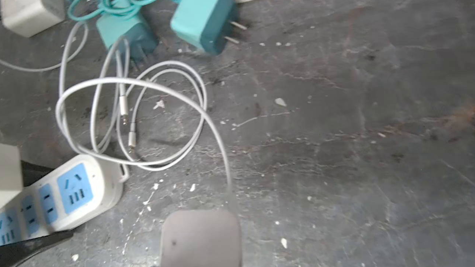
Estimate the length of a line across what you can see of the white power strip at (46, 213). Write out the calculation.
Physical size ≈ 4.9 cm
Edges: (30, 186), (56, 231)
Apparent size = √((56 - 30)² + (231 - 186)²) = 52 px
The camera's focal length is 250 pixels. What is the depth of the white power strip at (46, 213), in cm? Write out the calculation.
Depth = focal length · physical size / apparent size = 250 · 4.9 / 52 = 23.6 cm
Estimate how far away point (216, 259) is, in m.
0.085
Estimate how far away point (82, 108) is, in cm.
26.8
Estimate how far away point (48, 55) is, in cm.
29.0
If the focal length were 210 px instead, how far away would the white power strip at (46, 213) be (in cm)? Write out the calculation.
Depth = focal length · physical size / apparent size = 210 · 4.9 / 52 = 19.8 cm
